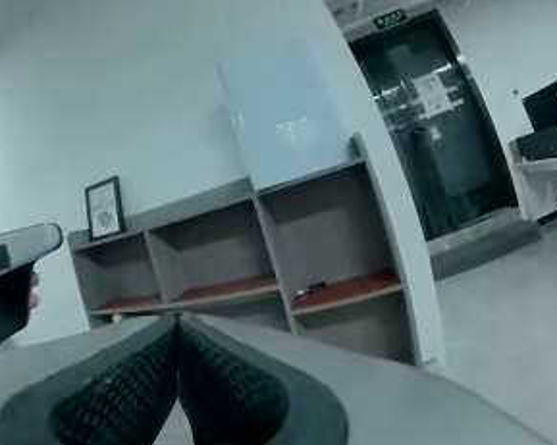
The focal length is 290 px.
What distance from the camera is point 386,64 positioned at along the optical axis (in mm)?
3076

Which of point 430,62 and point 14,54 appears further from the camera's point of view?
point 430,62

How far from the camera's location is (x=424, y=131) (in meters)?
3.15

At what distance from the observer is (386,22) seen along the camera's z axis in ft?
7.76

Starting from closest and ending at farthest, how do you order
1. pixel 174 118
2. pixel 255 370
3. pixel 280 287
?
1. pixel 255 370
2. pixel 280 287
3. pixel 174 118

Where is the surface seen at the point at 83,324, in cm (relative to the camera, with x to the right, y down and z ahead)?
(-70.5, 42.3, 92.8)

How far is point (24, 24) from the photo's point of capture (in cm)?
81.8

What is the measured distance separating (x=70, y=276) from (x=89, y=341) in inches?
43.78

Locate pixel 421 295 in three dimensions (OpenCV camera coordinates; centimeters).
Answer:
(36.4, 18.7, 75.4)

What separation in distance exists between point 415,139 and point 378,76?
80.5 cm

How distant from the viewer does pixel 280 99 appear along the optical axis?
629mm

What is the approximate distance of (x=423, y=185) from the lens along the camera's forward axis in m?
3.24

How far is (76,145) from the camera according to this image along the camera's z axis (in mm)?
845

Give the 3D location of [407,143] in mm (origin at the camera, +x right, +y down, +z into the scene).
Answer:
(1453, -818, 3196)

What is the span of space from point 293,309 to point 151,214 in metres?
0.49

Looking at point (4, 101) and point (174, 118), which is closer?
point (174, 118)

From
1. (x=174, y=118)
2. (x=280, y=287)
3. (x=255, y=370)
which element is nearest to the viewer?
(x=255, y=370)

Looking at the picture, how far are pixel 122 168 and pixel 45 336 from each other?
0.86 m

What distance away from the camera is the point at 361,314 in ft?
2.55

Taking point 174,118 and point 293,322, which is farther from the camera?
point 174,118

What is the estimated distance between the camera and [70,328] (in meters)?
0.94

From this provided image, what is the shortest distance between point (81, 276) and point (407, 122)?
11.127 ft

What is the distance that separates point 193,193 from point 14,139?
3.109 ft
